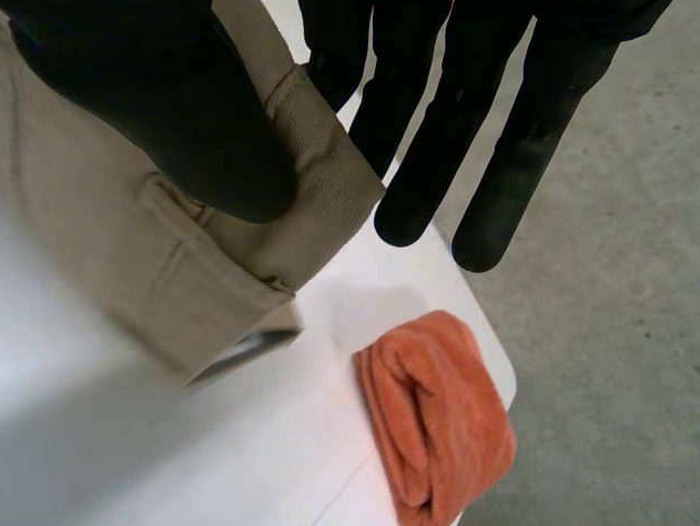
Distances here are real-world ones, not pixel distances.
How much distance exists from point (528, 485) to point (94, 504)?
0.79 metres

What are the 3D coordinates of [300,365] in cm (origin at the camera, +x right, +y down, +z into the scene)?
(-4.6, 9.4, 40.3)

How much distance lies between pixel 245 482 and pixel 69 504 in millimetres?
114

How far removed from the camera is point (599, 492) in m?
0.74

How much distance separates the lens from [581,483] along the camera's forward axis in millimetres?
755

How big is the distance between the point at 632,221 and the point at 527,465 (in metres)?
0.47

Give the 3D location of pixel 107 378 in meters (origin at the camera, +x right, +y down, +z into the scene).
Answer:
(-0.157, 0.075, 0.280)

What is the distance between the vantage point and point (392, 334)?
421 mm

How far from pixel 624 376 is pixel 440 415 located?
45.0cm

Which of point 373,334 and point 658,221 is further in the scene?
point 658,221

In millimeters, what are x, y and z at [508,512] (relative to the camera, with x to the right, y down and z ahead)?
(306, 481, 843)

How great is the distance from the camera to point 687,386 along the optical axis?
25.21 inches

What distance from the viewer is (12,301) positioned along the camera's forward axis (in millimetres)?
260

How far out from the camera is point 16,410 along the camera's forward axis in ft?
0.79

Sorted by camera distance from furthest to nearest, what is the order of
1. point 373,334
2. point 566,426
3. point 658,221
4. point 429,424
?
1. point 566,426
2. point 658,221
3. point 373,334
4. point 429,424

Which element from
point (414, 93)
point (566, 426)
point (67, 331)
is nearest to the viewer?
point (414, 93)

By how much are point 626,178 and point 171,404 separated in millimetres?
645

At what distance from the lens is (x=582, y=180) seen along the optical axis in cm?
64.9

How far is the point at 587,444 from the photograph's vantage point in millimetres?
735

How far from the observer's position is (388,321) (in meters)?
0.54

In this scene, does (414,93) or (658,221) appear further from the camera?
(658,221)

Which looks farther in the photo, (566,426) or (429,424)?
(566,426)

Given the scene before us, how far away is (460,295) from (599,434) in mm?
321
